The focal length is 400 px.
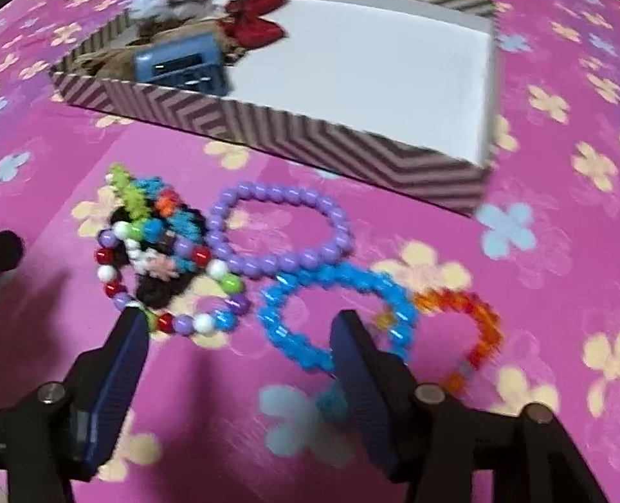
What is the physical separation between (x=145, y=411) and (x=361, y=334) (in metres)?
0.11

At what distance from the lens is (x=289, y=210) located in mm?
204

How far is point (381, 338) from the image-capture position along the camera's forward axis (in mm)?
164

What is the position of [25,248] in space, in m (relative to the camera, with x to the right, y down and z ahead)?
(-0.174, 0.002, 0.198)

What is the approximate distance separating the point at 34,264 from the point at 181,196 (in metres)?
0.10

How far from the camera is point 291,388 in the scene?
15.7cm

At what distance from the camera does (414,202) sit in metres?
0.20

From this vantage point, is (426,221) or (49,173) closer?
(426,221)

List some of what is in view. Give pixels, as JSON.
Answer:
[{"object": "bright blue spiky plastic bracelet", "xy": [334, 312]}, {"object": "pink flowered bedspread", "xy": [575, 354]}]

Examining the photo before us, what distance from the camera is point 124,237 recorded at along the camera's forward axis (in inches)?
6.85

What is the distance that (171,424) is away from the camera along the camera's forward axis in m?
0.15

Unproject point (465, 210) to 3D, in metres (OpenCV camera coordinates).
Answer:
(0.082, -0.019, 0.193)

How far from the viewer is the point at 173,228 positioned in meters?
0.17

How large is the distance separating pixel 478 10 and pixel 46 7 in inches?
25.92

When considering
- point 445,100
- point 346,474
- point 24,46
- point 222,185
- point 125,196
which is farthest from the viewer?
point 24,46

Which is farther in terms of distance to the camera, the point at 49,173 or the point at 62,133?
the point at 62,133

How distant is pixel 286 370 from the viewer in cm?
16.1

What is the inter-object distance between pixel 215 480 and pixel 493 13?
0.38m
